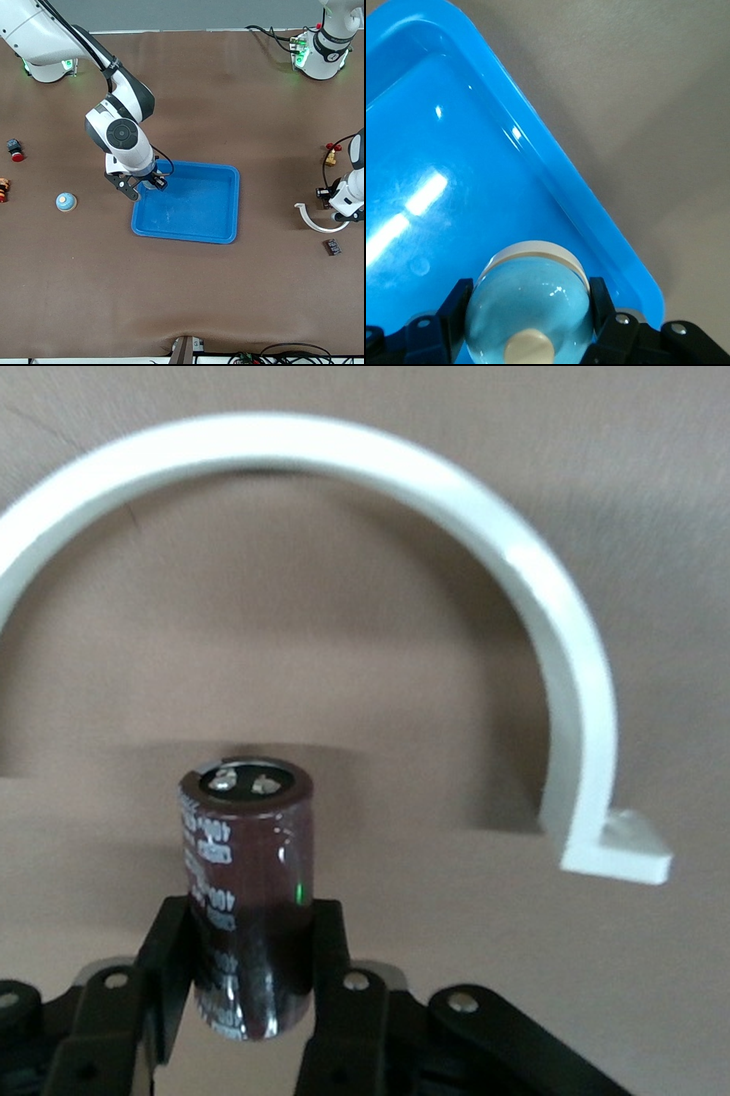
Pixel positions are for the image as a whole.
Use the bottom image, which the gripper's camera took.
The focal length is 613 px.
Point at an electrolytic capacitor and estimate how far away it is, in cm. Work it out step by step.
Pixel: (247, 892)
Edge pixels: (246, 758), (246, 1038)
Span in pixels = 1038 - 758 = 280 px
True span ≈ 6.5 cm
Distance = focal length · true span / span in pixels = 613 · 6.5 / 280 = 14.2 cm
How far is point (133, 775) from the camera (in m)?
0.16
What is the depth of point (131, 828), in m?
0.17
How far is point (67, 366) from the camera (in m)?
0.13
